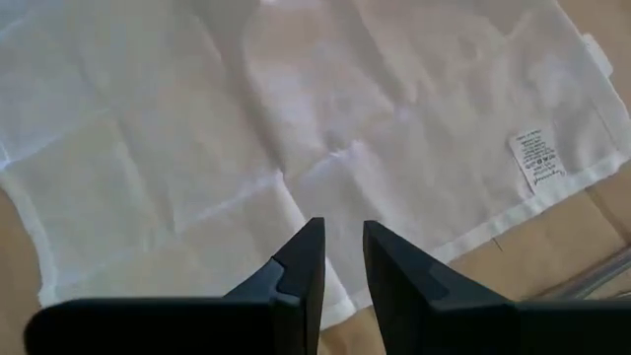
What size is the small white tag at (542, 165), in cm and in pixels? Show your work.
Real size ≈ 4.3 cm
Opposite edges: (527, 131), (551, 185)
Size in pixels = √((551 - 527)² + (185 - 131)²) = 59 px
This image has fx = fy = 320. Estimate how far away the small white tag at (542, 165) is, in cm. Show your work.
Distance from the camera = focal length · real size / size in pixels = 320 · 4.3 / 59 = 23.3 cm
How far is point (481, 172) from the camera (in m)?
0.24
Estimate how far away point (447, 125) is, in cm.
24.0
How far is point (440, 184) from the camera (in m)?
0.24
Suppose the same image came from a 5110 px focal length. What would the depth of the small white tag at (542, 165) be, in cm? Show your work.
Distance from the camera = focal length · real size / size in pixels = 5110 · 4.3 / 59 = 372.4 cm
